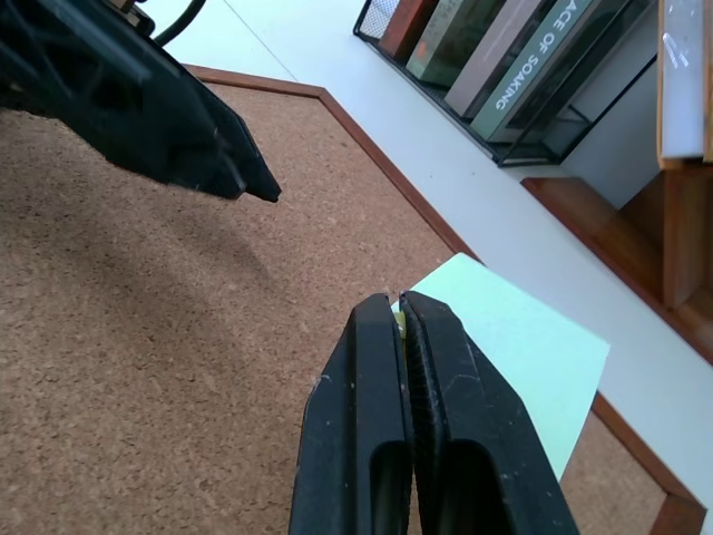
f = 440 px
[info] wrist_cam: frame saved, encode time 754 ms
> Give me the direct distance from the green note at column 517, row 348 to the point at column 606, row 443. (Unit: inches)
6.8
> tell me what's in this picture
a black gripper is at a pale green piece of paper over a wood-framed cork board, with another black gripper nearby and some books in a wire rack behind.
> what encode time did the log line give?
the encode time was 754 ms.
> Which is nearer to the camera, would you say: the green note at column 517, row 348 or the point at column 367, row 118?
green note at column 517, row 348
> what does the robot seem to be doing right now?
it seems to be picking up or placing a sheet of paper at a cork board.
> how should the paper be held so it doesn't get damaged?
pinch it lightly by an edge
